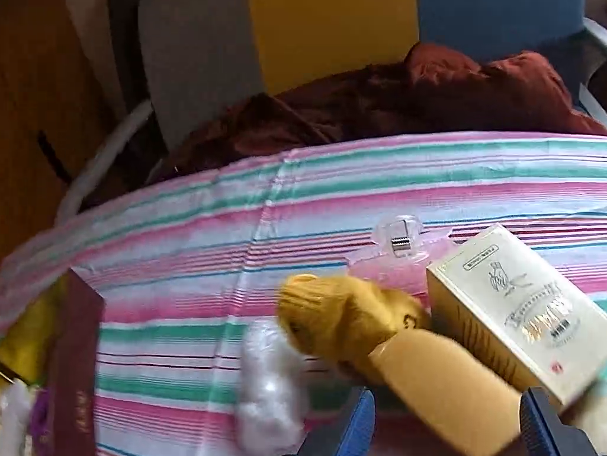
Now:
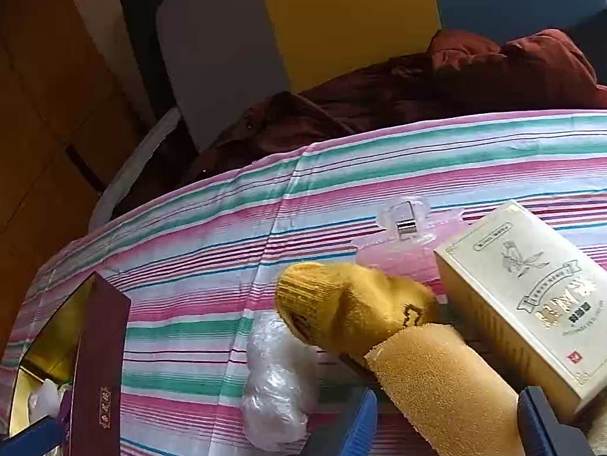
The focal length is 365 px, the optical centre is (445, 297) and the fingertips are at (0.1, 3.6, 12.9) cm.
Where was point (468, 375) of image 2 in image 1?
[470, 379]
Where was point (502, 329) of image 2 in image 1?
[489, 340]
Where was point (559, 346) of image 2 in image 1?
[542, 357]
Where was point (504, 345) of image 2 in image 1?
[491, 354]
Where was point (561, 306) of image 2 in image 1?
[543, 322]
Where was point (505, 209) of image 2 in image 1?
[491, 232]
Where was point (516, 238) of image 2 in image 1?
[502, 260]
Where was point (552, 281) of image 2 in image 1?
[535, 300]
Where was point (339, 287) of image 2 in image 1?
[342, 298]
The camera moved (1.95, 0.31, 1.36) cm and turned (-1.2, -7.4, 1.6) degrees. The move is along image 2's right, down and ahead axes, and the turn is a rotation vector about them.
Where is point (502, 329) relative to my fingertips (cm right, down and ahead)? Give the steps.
Same point in image 1: (489, 340)
Lens distortion: small
Without the rotation = (489, 340) rotated by (1.2, 7.4, -1.6) degrees = (539, 331)
Shift in x = 539 - 502 = 37 px
Pixels from centre = 539 - 445 = 94 px
Depth = (focal length × move right - pixels from centre × move ahead) / shift = (365 × 1.95 - 94 × 1.36) / 37 = (711.75 - 127.84) / 37 = 583.91 / 37 = 15.8 cm
Right of the camera = (x - centre x) × depth / focal length = (502 - 445) × 15.8 / 365 = 2.5 cm
Down from the camera = (y - centre y) × depth / focal length = (329 - 297) × 15.8 / 365 = 1.4 cm
From the fingertips = (right, down, depth) - fingertips = (2.5, 1.4, 15.8) - (0.1, 3.6, 12.9) = (2.4, -2.2, 2.9) cm
Would closing now pinch that exact spot? no
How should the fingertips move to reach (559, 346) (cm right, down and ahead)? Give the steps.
Same point in image 1: (542, 357)
Lens distortion: small
Without the rotation = (542, 357) rotated by (1.2, 7.4, -1.6) degrees = (596, 348)
Shift in x = 596 - 559 = 37 px
Pixels from centre = 596 - 445 = 151 px
Depth = (focal length × move right - pixels from centre × move ahead) / shift = (365 × 1.95 - 151 × 1.36) / 37 = (711.75 - 205.36) / 37 = 506.39 / 37 = 13.7 cm
Right of the camera = (x - centre x) × depth / focal length = (559 - 445) × 13.7 / 365 = 4.3 cm
Down from the camera = (y - centre y) × depth / focal length = (346 - 297) × 13.7 / 365 = 1.8 cm
From the fingertips = (right, down, depth) - fingertips = (4.3, 1.8, 13.7) - (0.1, 3.6, 12.9) = (4.2, -1.8, 0.8) cm
Would closing now pinch that exact spot? maybe
